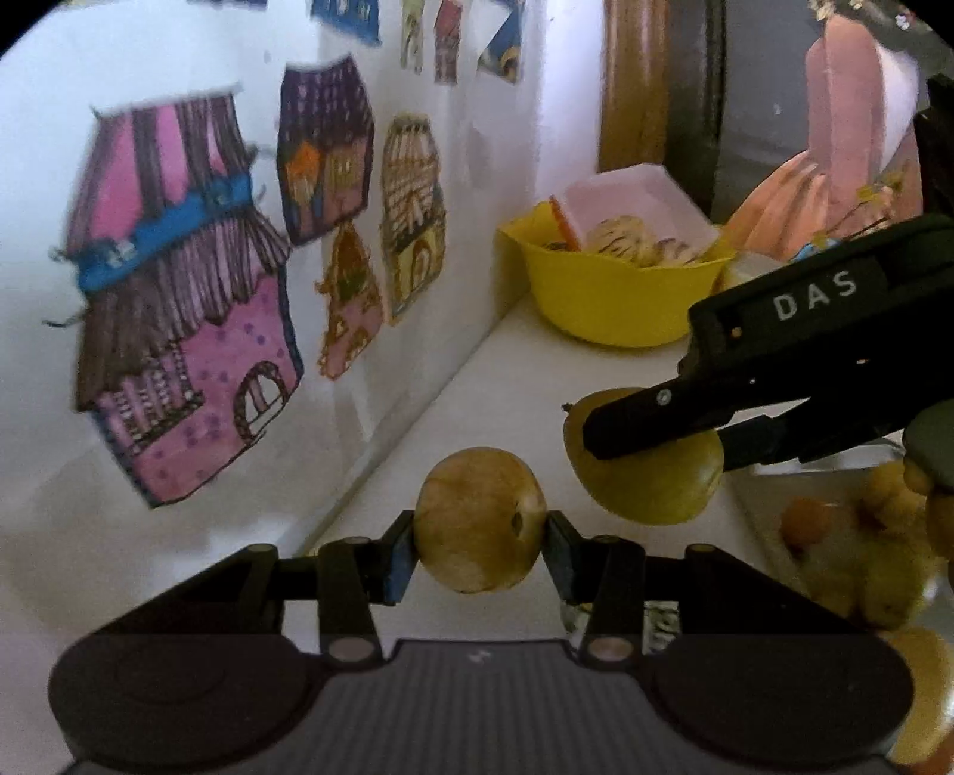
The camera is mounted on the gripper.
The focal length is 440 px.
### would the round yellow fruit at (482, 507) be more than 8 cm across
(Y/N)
N

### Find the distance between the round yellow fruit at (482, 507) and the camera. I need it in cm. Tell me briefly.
Estimated at 12.8 cm.

